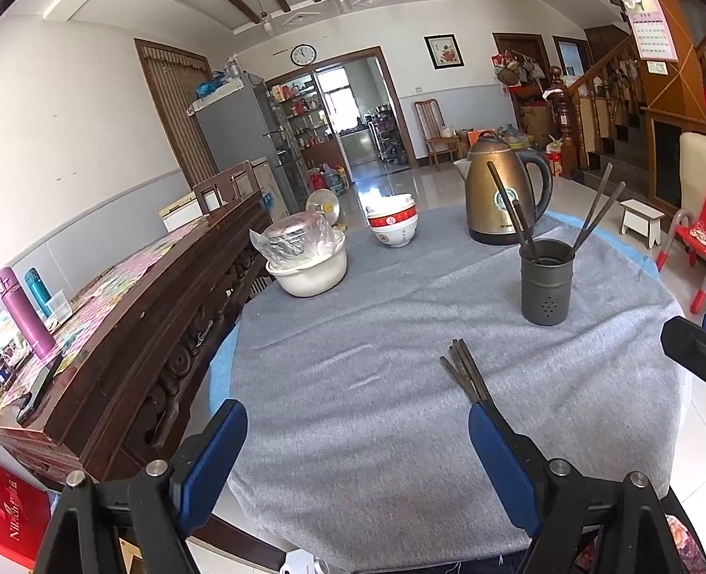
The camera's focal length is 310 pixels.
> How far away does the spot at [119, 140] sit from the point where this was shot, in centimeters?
It's about 149.5 cm away.
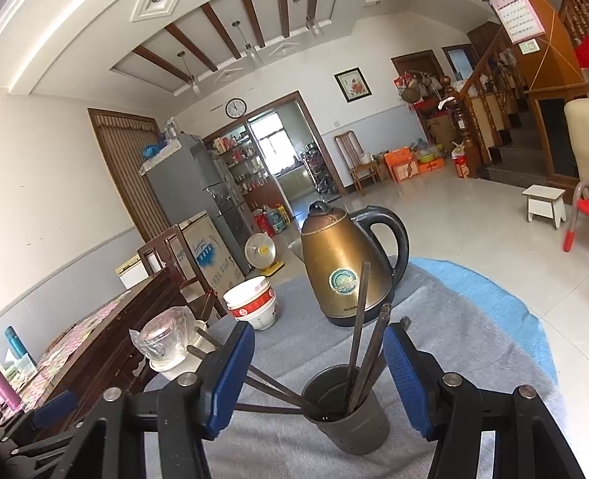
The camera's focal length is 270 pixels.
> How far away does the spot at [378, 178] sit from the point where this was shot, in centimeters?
It's about 438.6 cm away.
